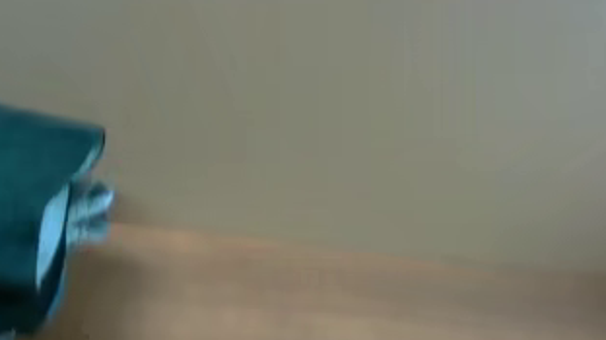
<question>I want to know how far the spot at (319, 181) is from the camera.</question>
<answer>Its depth is about 66 cm.</answer>
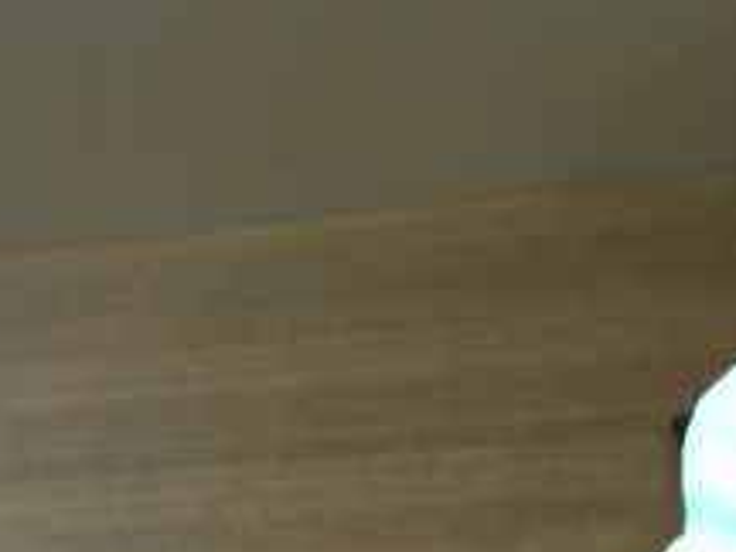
<question>I want to know how far the spot at (124, 410) is from the camera.</question>
<answer>Its depth is about 50 cm.</answer>
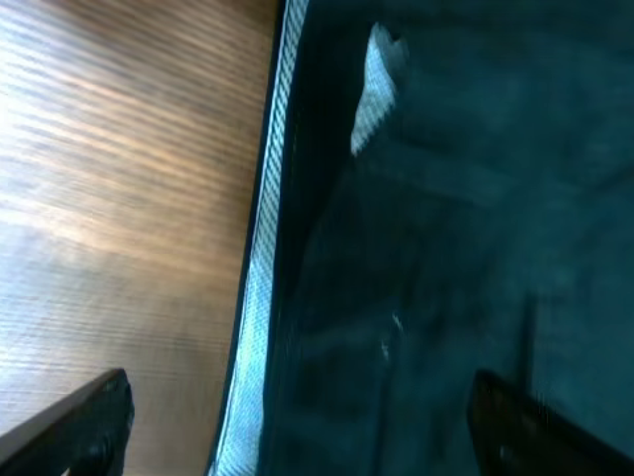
<question>I want to know how far the spot at (617, 214) is from the camera.</question>
<answer>Its depth is about 19 cm.</answer>
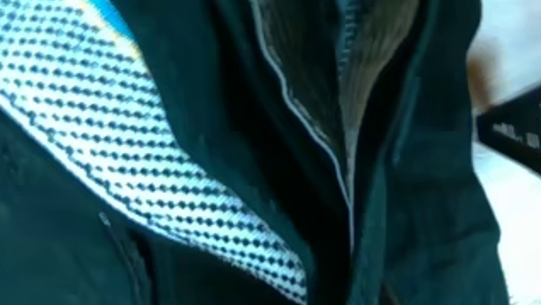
<question>I want to know how far the spot at (499, 86) is from the camera.</question>
<answer>Its depth is about 31 cm.</answer>
